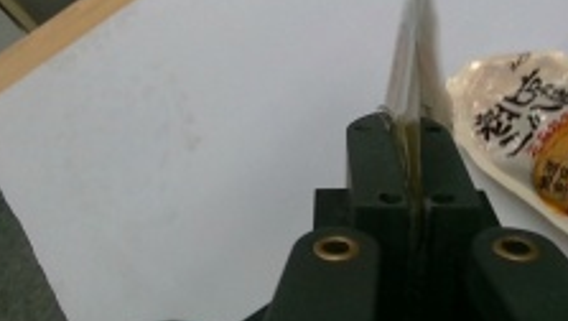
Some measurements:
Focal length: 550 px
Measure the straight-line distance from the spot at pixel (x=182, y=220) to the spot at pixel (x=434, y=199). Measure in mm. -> Around 286 mm, point to point.
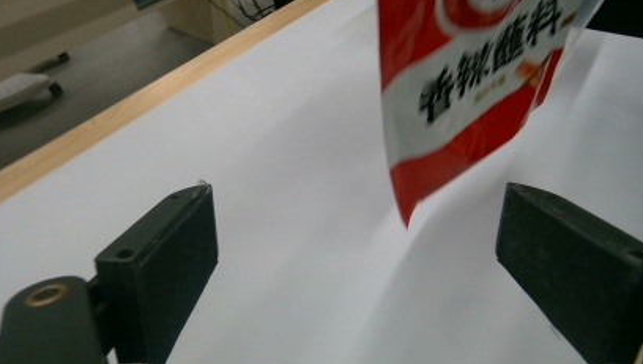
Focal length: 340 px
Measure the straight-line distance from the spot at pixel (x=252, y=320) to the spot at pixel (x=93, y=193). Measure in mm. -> Around 219 mm, point to point.
